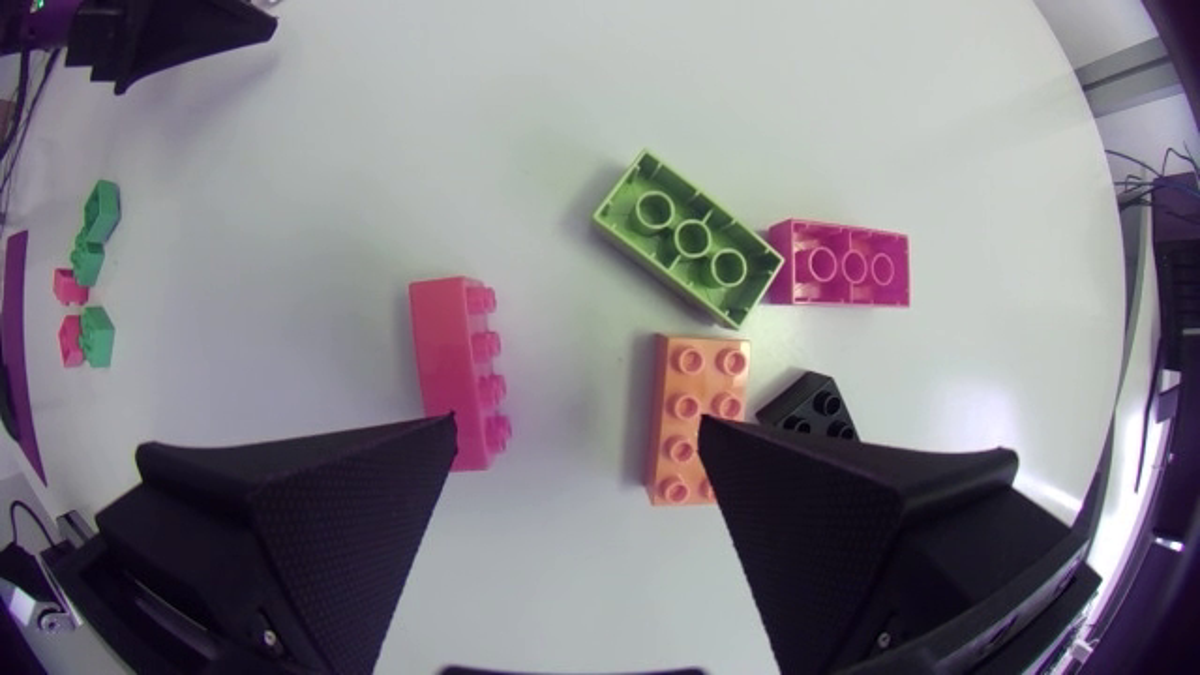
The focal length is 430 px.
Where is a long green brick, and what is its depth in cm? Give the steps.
Position in the image: (660, 218)
Edges: (617, 186), (761, 297)
Span in pixels = √((761 - 617)² + (297 - 186)²) = 182 px
Real span ≈ 6.5 cm
Distance = focal length × real span / span in pixels = 430 × 6.5 / 182 = 15.4 cm
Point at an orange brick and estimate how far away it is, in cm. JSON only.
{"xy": [702, 372], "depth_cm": 14.2}
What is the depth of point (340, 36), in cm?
15.3
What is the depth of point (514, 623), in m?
0.16
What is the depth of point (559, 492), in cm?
16.2
